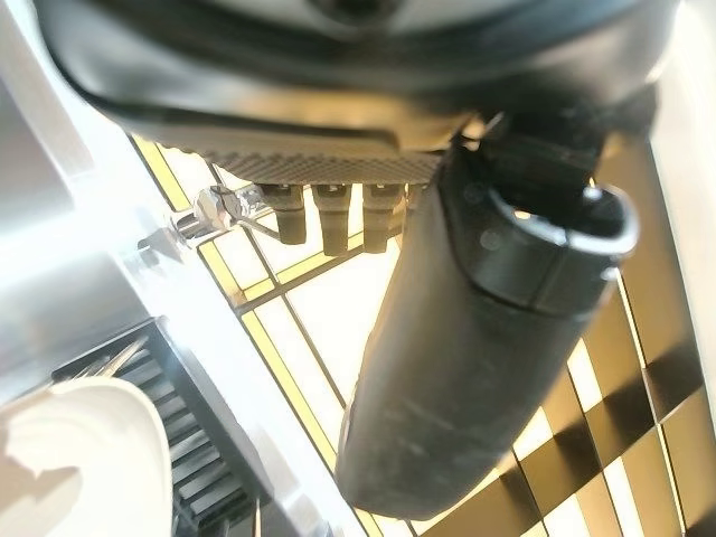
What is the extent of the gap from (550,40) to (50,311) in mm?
396

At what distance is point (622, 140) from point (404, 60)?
0.119 feet

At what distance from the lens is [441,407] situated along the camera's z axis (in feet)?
0.22

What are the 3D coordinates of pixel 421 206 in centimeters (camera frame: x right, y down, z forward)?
(0.8, -1.4, 6.1)

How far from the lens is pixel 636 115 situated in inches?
2.00

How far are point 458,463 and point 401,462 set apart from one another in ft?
0.04

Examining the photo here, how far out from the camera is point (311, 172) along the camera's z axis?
75mm

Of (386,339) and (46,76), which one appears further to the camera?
(46,76)

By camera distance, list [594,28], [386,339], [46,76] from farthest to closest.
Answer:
[46,76] > [386,339] > [594,28]

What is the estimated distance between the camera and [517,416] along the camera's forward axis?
0.07 metres

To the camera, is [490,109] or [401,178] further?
[401,178]

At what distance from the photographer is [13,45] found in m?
0.25

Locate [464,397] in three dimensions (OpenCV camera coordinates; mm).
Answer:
(17, 22, 65)

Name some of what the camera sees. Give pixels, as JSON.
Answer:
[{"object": "plate", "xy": [77, 459]}]

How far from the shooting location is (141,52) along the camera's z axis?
0.04 metres

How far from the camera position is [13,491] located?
0.427 feet

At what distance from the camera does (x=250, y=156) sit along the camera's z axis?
0.226ft

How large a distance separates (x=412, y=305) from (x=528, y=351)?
0.02m
